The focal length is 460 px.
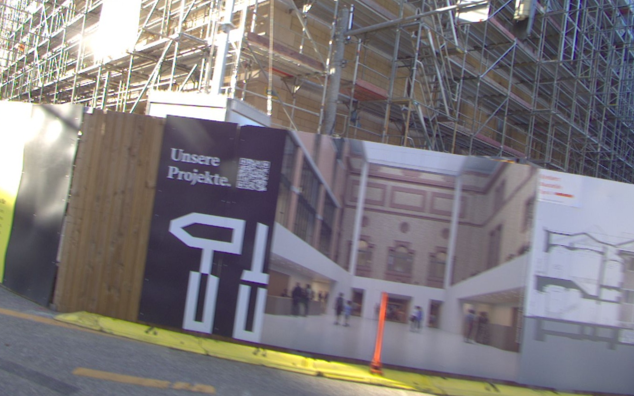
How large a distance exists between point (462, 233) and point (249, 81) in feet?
28.1

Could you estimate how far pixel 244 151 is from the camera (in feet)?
14.2

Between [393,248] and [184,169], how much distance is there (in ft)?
6.92

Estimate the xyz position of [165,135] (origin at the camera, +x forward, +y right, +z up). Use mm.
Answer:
(4370, -1493, 591)

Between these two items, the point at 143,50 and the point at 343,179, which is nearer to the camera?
the point at 343,179

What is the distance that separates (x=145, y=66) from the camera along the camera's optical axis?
12.7 metres

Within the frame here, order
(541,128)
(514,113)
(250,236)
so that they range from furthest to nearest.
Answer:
(541,128), (514,113), (250,236)

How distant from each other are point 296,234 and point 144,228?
1.49 meters

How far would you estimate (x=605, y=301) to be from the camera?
467 cm

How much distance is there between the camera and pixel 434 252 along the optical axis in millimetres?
4406

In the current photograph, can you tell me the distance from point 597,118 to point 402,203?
23.7 metres

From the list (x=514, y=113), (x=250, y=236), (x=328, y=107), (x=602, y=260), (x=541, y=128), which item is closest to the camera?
(x=250, y=236)

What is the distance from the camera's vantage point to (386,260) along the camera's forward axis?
4337 mm

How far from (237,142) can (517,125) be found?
22043 millimetres

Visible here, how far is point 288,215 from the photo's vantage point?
4333 mm

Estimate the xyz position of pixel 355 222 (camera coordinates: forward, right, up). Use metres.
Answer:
(4.37, 0.36, -0.22)

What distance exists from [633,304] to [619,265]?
15.4 inches

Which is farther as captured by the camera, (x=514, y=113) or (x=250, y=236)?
(x=514, y=113)

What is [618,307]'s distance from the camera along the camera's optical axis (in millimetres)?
4680

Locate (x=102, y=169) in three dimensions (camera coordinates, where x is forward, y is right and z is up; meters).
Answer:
(4.44, -2.16, 0.28)

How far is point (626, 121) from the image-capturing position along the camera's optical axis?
31.0m

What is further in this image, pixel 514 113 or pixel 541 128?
pixel 541 128

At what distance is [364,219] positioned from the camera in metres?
4.35
